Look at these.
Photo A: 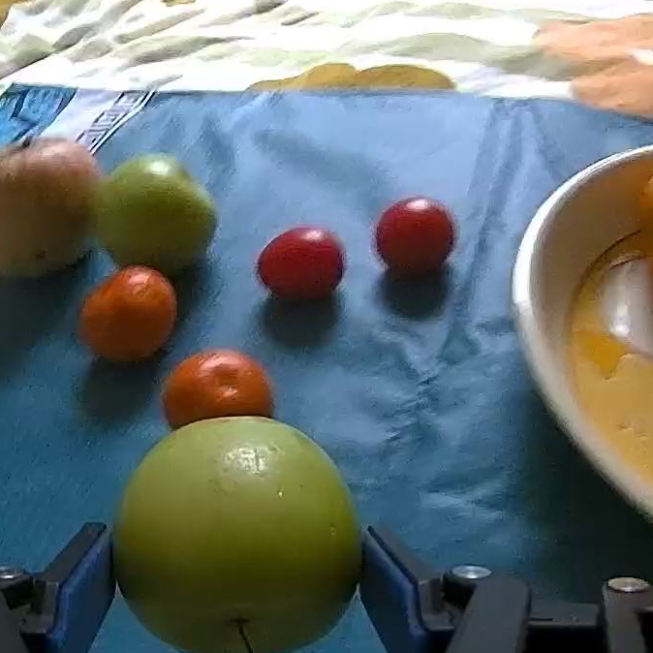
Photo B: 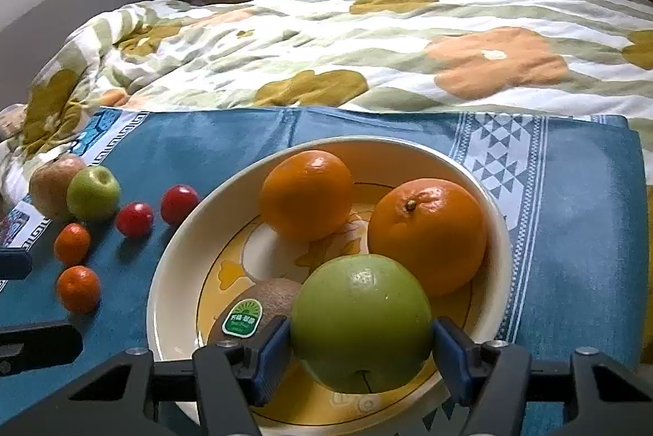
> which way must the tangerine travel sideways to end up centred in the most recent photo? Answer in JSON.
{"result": "left"}
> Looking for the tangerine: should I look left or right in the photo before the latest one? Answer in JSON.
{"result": "left"}
